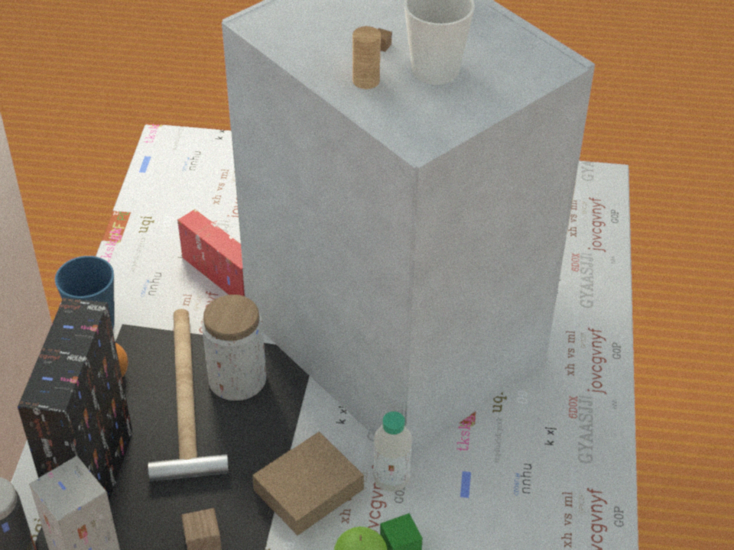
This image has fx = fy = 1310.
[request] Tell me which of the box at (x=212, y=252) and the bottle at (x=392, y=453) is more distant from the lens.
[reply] the box
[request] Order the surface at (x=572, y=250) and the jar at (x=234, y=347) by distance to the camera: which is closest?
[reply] the jar at (x=234, y=347)
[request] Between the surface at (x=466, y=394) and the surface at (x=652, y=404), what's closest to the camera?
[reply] the surface at (x=466, y=394)
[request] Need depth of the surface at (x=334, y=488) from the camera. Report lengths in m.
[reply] about 1.80m
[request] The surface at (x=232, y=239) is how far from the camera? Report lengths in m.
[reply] about 2.07m
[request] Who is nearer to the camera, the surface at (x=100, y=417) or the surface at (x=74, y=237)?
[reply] the surface at (x=100, y=417)
